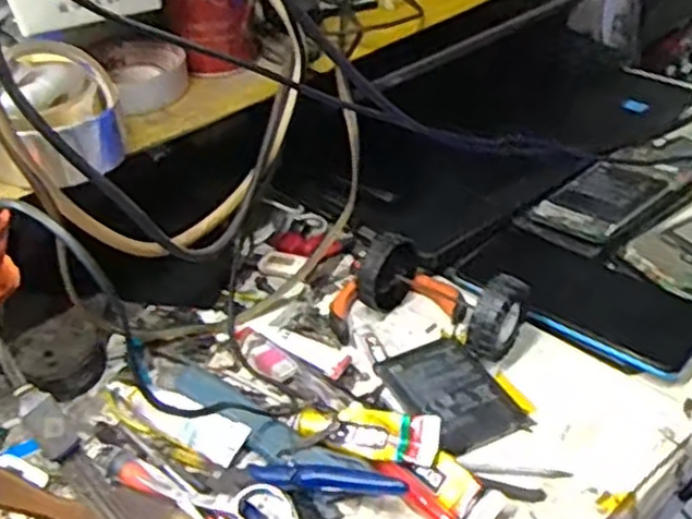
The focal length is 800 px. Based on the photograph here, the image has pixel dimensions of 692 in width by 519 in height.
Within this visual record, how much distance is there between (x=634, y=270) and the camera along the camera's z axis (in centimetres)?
60.7

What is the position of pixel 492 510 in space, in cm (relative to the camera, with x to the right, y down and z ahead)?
(7.7, 13.4, 43.8)

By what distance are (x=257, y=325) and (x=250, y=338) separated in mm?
12

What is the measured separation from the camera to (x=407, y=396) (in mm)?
510

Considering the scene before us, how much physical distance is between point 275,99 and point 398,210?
5.71 inches

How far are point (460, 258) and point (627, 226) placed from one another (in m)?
0.126

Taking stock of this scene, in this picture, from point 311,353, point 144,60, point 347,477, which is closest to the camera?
point 347,477

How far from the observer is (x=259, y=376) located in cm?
53.8

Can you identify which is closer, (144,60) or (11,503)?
(11,503)

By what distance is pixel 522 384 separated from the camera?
52.6cm

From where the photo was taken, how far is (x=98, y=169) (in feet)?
1.589

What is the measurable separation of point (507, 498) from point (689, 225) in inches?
12.18

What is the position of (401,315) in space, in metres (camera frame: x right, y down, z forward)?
(0.040, 0.041, 0.589)

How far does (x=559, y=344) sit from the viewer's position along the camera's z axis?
1.823ft

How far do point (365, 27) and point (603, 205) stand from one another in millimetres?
235

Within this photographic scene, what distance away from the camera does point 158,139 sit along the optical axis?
532 mm

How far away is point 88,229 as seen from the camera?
46.8 cm

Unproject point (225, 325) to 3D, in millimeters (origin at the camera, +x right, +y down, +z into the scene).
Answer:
(-89, 49, 582)

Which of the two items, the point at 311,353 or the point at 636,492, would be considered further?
the point at 311,353

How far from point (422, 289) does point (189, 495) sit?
0.810 feet

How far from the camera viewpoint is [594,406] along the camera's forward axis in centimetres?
51.0

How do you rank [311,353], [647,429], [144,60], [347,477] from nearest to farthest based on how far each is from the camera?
[347,477]
[647,429]
[311,353]
[144,60]

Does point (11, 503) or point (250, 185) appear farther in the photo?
point (250, 185)
